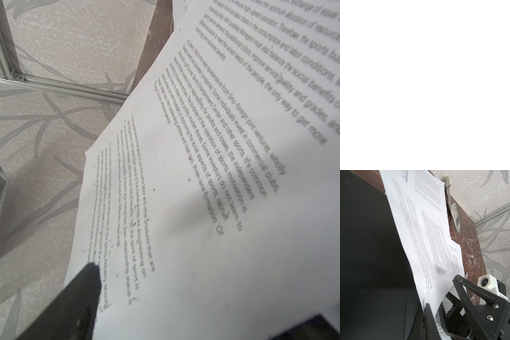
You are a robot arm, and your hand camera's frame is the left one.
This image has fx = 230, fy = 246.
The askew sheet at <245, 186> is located 4.6 centimetres from the end effector's fingertips.
